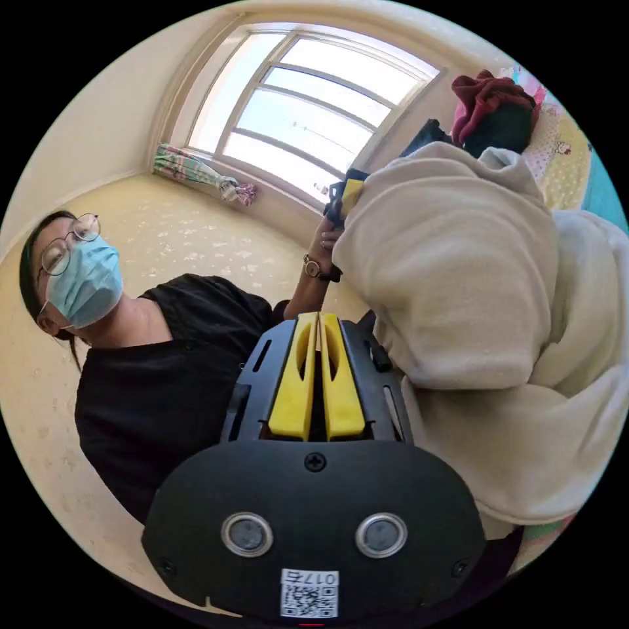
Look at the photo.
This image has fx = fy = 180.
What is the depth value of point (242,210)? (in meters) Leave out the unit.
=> 1.38
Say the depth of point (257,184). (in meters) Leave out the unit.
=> 1.24
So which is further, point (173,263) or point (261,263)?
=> point (261,263)
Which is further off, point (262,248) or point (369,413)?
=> point (262,248)
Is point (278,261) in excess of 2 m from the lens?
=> no
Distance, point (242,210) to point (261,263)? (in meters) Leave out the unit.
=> 0.72
